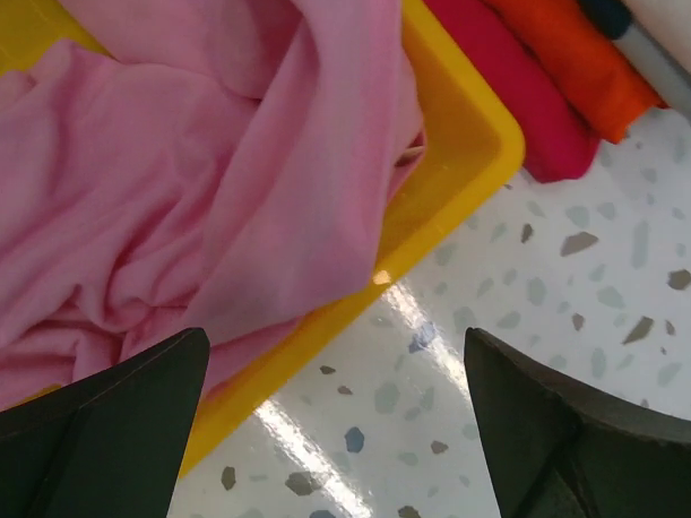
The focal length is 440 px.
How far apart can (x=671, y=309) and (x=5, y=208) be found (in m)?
0.378

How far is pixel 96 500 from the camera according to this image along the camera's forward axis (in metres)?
0.085

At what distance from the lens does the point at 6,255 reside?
0.185m

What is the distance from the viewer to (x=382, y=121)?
0.506 ft

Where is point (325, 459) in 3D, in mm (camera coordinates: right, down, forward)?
(-12, 119, 259)

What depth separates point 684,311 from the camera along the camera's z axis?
287mm

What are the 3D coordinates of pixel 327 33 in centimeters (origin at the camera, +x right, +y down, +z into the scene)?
(-0.6, -7.2, 14.0)

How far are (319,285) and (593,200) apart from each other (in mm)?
206

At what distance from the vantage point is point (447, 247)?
265 mm

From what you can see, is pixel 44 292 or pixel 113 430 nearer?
pixel 113 430

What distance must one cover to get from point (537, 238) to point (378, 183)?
0.513 feet

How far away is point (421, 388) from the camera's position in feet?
0.870

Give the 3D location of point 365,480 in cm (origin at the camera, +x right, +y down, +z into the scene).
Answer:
(1.2, 13.3, 26.2)

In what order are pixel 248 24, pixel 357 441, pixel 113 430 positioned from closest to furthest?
pixel 113 430 → pixel 248 24 → pixel 357 441

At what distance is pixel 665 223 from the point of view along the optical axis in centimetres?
28.3

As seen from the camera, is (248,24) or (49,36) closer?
(248,24)

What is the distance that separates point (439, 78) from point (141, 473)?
195mm

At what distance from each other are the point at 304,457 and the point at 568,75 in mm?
258

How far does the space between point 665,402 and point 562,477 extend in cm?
27.9

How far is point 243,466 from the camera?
25.3cm

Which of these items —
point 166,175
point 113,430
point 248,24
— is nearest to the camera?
point 113,430

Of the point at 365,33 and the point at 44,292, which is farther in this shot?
the point at 44,292

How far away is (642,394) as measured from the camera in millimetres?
284
